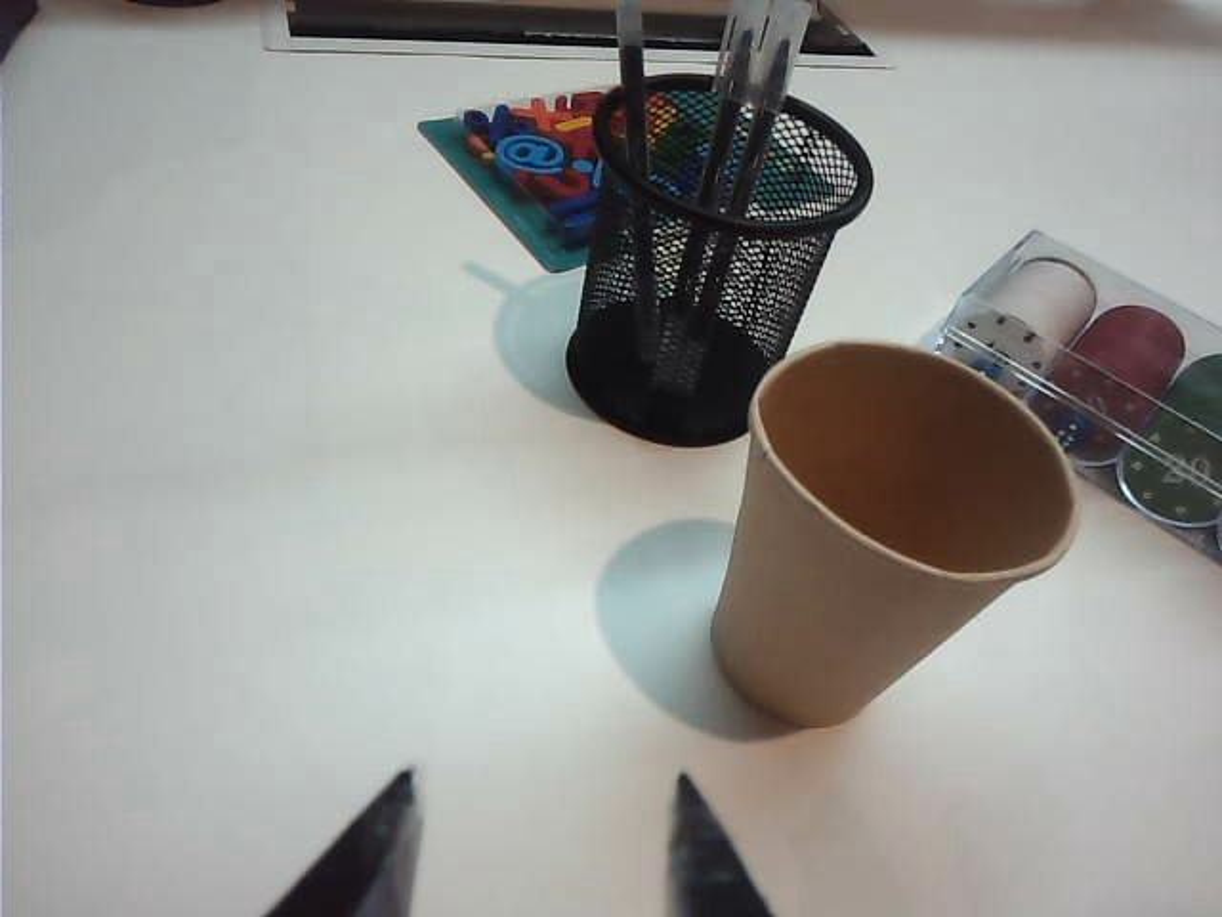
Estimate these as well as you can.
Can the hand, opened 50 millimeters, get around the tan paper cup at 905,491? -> No
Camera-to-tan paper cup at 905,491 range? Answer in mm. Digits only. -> 247
